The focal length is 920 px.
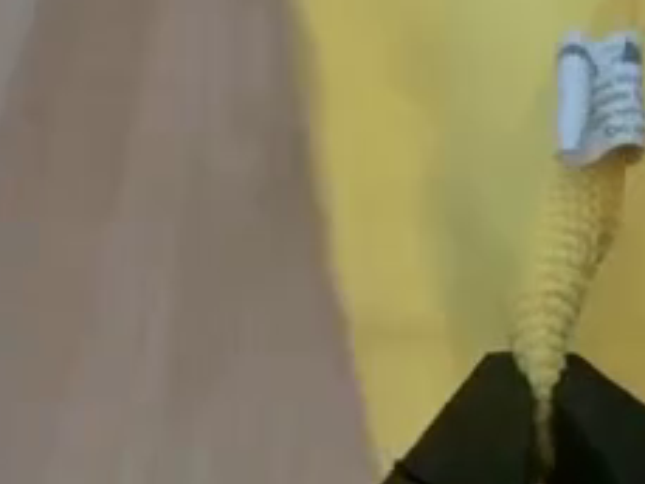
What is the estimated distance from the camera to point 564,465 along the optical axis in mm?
85

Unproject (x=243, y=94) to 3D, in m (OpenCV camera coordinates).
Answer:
(-0.026, -0.050, 0.318)

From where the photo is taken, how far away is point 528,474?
3.01 inches

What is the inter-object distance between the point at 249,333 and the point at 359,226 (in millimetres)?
47

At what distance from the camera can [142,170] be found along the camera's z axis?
310 millimetres

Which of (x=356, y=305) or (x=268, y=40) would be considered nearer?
(x=356, y=305)

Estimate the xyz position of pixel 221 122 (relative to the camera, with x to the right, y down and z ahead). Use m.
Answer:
(-0.033, -0.040, 0.314)

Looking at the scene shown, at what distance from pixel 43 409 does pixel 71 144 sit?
0.090 m

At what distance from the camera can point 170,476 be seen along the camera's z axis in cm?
26.5

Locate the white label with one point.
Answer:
(601, 97)

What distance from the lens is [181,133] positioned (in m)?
0.314

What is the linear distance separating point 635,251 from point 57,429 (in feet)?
0.587

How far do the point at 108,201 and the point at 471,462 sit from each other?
24.8 cm

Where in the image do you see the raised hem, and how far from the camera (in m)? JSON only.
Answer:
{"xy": [550, 316], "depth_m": 0.105}

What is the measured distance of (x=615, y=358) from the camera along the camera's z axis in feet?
0.845

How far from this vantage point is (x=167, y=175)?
30.8 centimetres

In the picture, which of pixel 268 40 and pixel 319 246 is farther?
pixel 268 40

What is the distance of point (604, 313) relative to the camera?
0.264m
